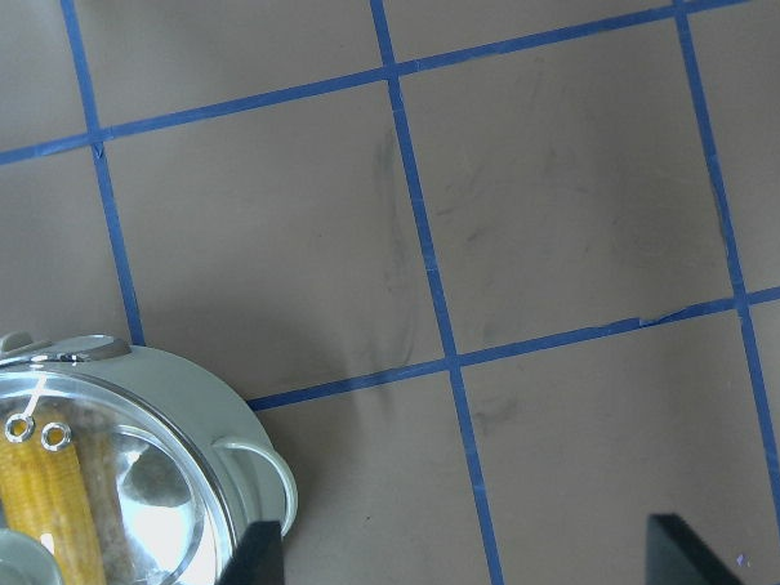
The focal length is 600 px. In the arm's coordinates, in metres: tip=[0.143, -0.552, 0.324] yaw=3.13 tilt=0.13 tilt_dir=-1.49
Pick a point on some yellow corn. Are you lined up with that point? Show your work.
Yellow corn: pixel (44, 496)
Where the gripper would land: (437, 398)
Offset right in the image ≈ -0.271 m
Offset up in the image ≈ -0.056 m
Image right, in the arm's axes = (cos(yaw), sin(yaw)) = (cos(3.13), sin(3.13)) = (-1.000, 0.012)
Image up, in the arm's axes = (-sin(yaw), cos(yaw)) = (-0.012, -1.000)
Move = offset right × image right + offset up × image up = -0.271 × (-1.000, 0.012) + (-0.056) × (-0.012, -1.000) = (0.272, 0.053) m
Target = tip + move = (0.143, -0.552) + (0.272, 0.053) = (0.415, -0.499) m
Distance to move = √(0.272² + 0.053²) = 0.277 m
Lined up (within 0.02 m)? 0.277 ≥ 0.02, so no
